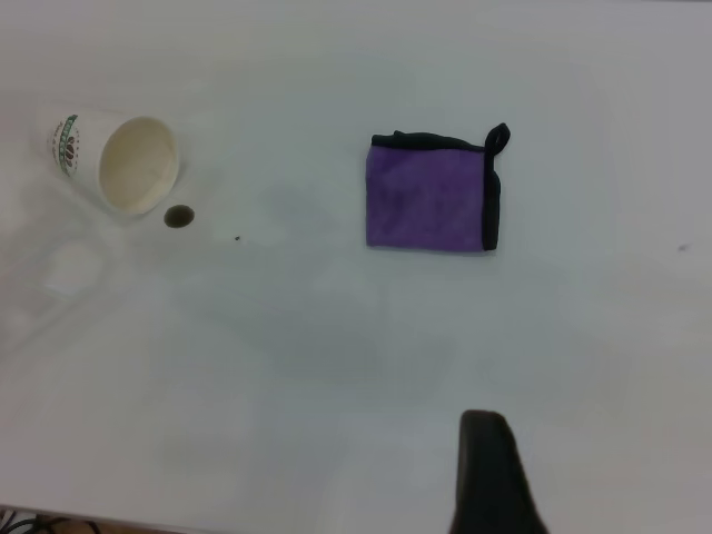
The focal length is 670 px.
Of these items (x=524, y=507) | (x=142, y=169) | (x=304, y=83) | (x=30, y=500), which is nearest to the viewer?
(x=524, y=507)

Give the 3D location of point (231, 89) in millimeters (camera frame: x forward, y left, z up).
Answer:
(686, 119, 185)

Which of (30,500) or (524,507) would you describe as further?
(30,500)

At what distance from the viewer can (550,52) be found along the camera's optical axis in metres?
0.678

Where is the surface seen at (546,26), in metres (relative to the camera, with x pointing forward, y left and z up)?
(0.699, -0.201, 0.253)

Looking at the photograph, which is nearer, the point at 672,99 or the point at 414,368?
the point at 414,368

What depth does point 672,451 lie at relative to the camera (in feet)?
1.522

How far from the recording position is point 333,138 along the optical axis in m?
0.641

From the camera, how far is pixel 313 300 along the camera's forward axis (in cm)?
54.8

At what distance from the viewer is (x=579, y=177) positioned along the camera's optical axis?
59.4 cm

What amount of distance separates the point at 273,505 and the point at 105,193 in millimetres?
298

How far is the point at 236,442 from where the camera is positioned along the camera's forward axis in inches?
19.29

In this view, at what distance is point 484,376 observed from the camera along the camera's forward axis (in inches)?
19.77

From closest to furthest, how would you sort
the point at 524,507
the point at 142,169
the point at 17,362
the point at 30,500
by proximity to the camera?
1. the point at 524,507
2. the point at 30,500
3. the point at 17,362
4. the point at 142,169

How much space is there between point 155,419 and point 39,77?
16.59 inches

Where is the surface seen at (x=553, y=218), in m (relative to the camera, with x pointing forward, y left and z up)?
(0.573, -0.172, 0.046)

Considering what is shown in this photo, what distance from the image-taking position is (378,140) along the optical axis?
626 millimetres

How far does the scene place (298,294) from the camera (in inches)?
21.75

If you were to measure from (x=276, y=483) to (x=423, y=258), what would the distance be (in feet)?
0.700

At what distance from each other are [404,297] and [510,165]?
0.545 ft

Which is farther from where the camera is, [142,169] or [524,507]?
[142,169]

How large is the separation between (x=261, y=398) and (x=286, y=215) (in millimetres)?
171

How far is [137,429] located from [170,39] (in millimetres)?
437
